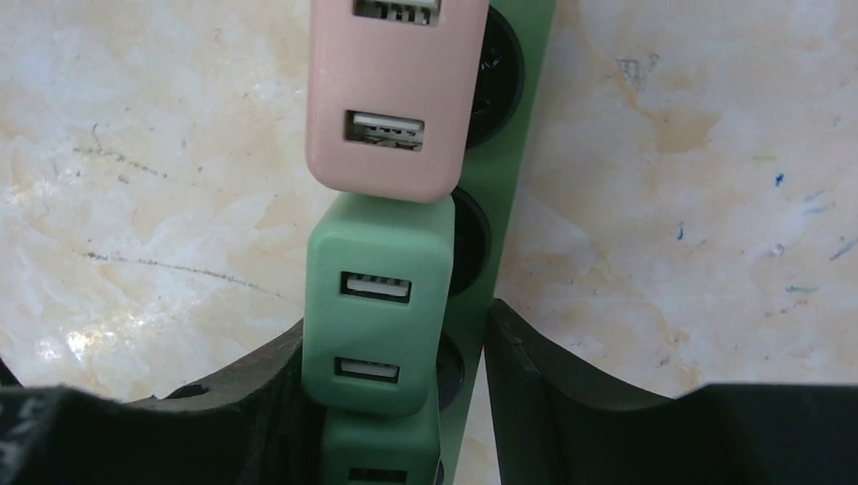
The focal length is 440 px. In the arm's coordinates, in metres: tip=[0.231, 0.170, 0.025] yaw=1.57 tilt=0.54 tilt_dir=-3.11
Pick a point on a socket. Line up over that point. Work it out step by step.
Socket: pixel (379, 247)
Going straight down, the gripper lands at: (417, 305)
Offset right in the picture ≈ -0.005 m
Offset up in the picture ≈ 0.043 m
Picture right, in the arm's axes = (cos(yaw), sin(yaw)) = (cos(1.57), sin(1.57)) = (0.001, 1.000)
Picture up, in the arm's axes = (-sin(yaw), cos(yaw)) = (-1.000, 0.001)
Move = offset right × picture right + offset up × picture up = -0.005 × (0.001, 1.000) + 0.043 × (-1.000, 0.001) = (-0.043, -0.005) m
New position = tip + move = (0.231, 0.170) + (-0.043, -0.005) = (0.188, 0.165) m
Length of the move = √((-0.043)² + (-0.005)²) = 0.043 m
Lined up already (within 0.02 m)? 0.043 ≥ 0.02, so no
